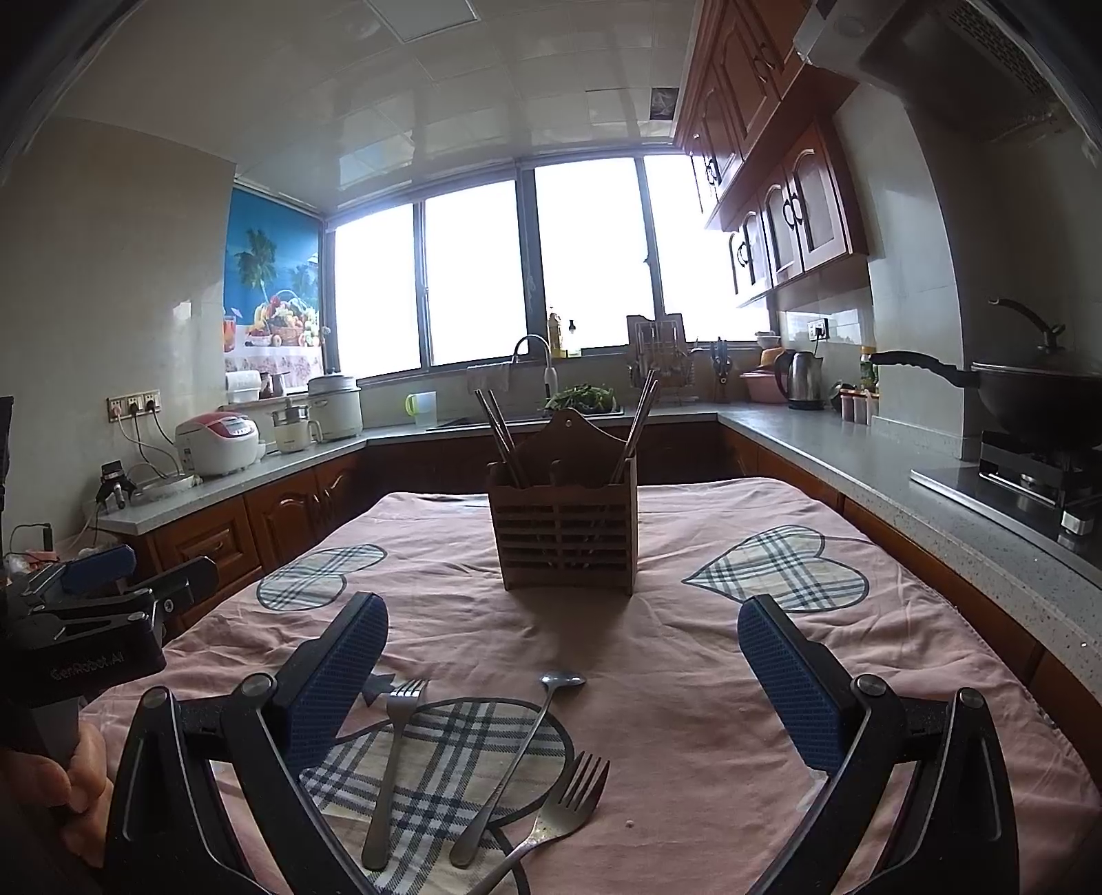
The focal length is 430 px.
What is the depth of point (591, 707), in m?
0.259
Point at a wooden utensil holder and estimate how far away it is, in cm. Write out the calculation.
Location: (560, 535)
Edge pixels: (493, 528), (637, 526)
Size in pixels = √((637 − 493)² + (528 − 526)²) = 144 px
Real size ≈ 14.8 cm
Depth = focal length × real size / size in pixels = 430 × 14.8 / 144 = 44.2 cm
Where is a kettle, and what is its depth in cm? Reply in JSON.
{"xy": [797, 371], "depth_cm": 140.2}
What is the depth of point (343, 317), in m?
2.353
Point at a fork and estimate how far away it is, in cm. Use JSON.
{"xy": [407, 697], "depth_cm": 26.7}
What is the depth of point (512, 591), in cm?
44.1
